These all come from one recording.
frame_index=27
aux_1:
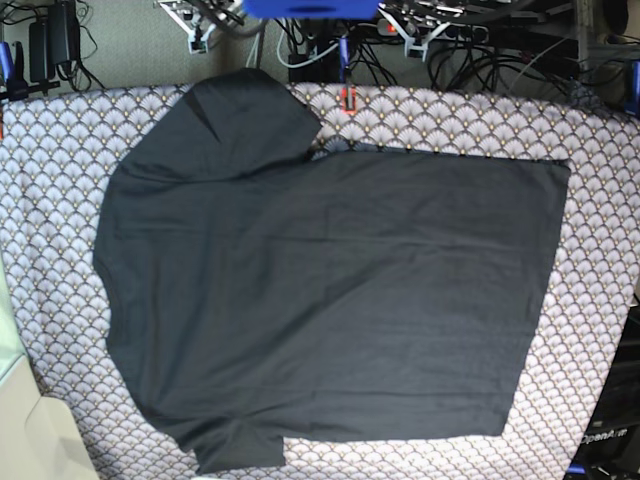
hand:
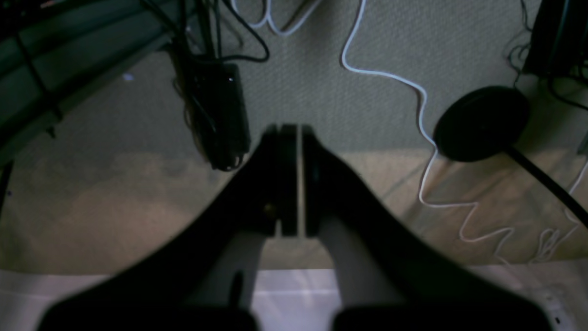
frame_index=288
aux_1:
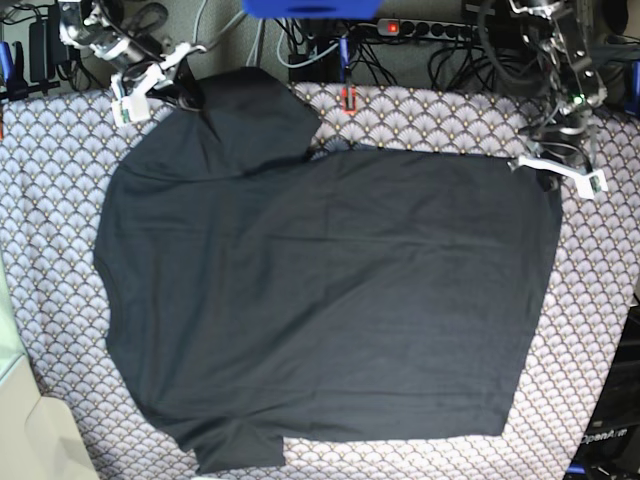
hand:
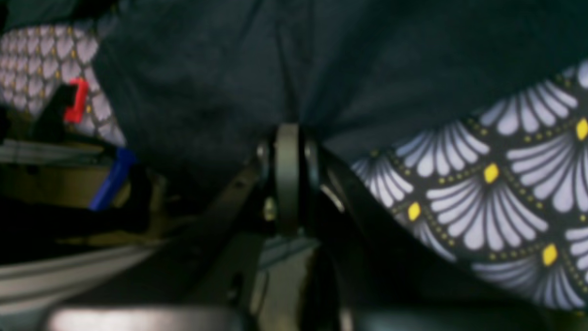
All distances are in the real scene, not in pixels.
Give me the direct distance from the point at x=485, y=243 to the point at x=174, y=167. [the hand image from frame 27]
Approximately 41.2 inches.

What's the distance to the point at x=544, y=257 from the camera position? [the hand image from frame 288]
Approximately 3.2 inches.

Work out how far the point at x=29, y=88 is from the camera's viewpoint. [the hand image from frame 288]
Approximately 10.1 inches.

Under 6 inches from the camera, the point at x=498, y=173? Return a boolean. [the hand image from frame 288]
True

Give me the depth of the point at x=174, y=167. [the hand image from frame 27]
Approximately 27.3 inches.

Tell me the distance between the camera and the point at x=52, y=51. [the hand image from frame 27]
Approximately 7.4 inches.

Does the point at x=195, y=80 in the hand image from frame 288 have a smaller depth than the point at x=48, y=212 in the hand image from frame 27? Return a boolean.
True

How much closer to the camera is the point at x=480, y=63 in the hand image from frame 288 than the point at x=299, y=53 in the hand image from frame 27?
16.8 inches.

